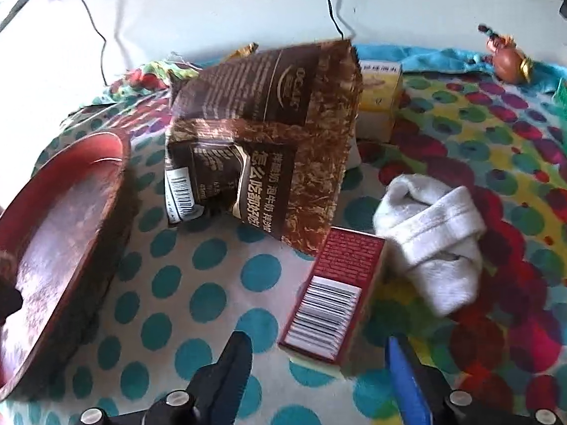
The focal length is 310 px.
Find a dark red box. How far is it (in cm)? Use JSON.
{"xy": [333, 294], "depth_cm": 12.8}
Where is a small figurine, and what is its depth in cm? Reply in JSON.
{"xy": [508, 59], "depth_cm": 22.1}
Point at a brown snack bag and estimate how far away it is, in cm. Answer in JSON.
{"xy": [264, 141], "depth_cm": 13.8}
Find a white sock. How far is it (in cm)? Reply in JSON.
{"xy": [438, 235], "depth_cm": 13.2}
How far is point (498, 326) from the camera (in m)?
0.133
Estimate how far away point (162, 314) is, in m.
0.169
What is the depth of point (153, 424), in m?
0.060
